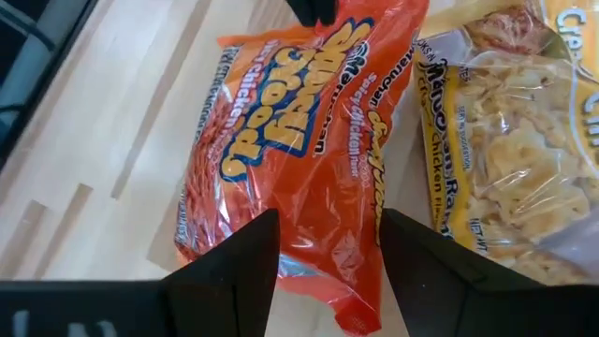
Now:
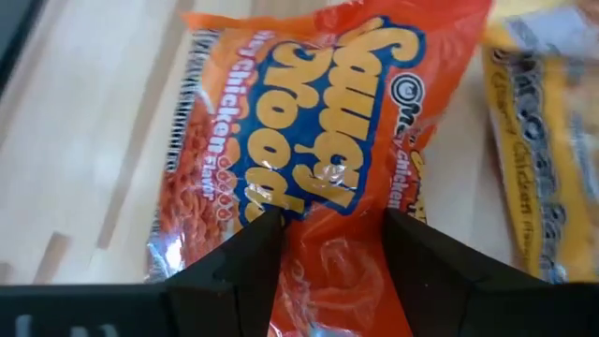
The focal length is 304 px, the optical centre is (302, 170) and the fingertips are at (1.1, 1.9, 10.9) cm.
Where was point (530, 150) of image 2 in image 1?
[440, 139]
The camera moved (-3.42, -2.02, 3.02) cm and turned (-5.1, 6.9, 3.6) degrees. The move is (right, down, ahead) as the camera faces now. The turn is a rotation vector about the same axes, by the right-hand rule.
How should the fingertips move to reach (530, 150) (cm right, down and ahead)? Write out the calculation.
Same point in image 1: (440, 139)
Lens distortion: small
With the camera's turn undone = (440, 139) rotated by (5.1, -6.9, -3.6) degrees = (397, 106)
Disparity in x = 397 - 530 = -133 px
Pixels from centre = 397 - 302 = 95 px
Depth = (focal length * move right - pixels from centre * move ahead) / disparity = (304 * (-3.42) - 95 * 3.02) / (-133) = (-1039.68 - 286.9) / (-133) = -1326.58 / (-133) = 10.0 cm
Right of the camera = (x - centre x) * depth / focal length = (530 - 302) * 10.0 / 304 = 7.5 cm
Down from the camera = (y - centre y) * depth / focal length = (150 - 170) * 10.0 / 304 = -0.7 cm
Offset = (right, down, depth) - fingertips = (7.5, -0.7, 10.0) - (1.1, 1.9, 10.9) = (6.4, -2.6, -0.9) cm
Would closing now pinch that exact spot? no
